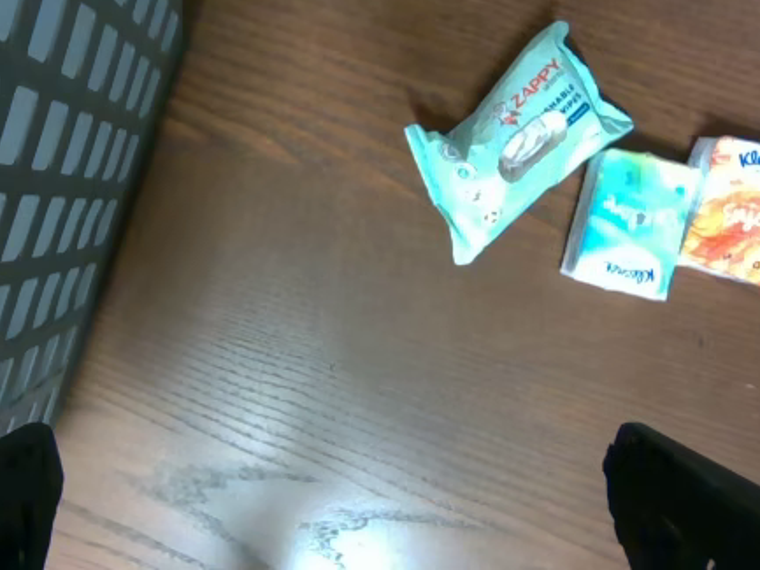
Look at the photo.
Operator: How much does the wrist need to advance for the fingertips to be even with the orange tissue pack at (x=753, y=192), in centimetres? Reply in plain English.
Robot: In the pointing direction, the distance still to close between the jaws and the orange tissue pack at (x=753, y=192) is 21 centimetres.
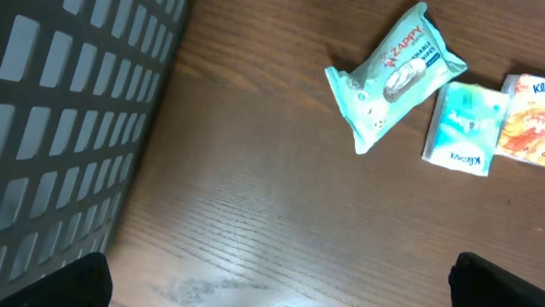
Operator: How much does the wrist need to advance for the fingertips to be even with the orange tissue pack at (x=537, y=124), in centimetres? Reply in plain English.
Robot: In the pointing direction, the distance still to close between the jaws and the orange tissue pack at (x=537, y=124) is 21 centimetres.
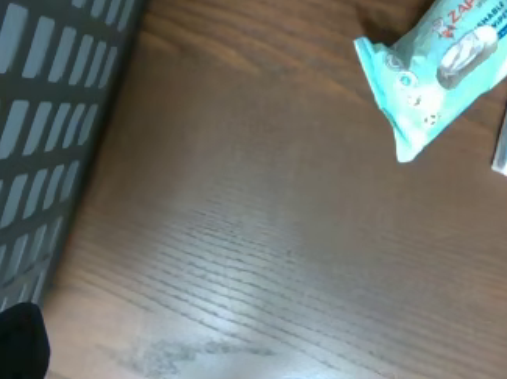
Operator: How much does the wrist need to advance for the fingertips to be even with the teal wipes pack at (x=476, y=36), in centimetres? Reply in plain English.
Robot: In the pointing direction, the distance still to close between the jaws and the teal wipes pack at (x=476, y=36) is 23 centimetres.
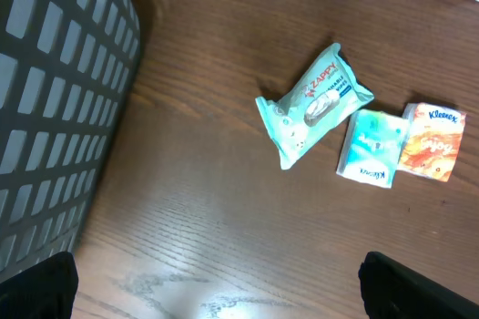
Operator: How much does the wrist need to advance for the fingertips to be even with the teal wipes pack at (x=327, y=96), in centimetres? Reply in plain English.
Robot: In the pointing direction, the distance still to close between the jaws and the teal wipes pack at (x=327, y=96) is 23 centimetres.
